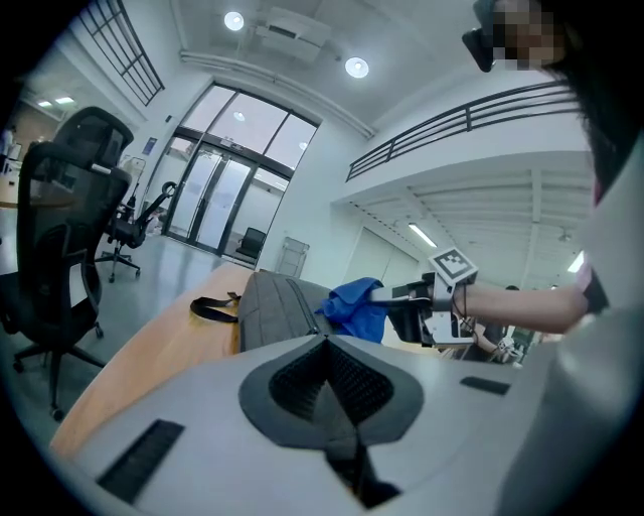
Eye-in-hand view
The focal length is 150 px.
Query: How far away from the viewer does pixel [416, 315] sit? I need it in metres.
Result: Roughly 0.24 m from the viewpoint.
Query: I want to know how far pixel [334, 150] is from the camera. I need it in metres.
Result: It's 3.68 m away.
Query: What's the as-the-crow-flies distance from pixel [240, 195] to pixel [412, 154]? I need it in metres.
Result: The distance is about 3.67 m.
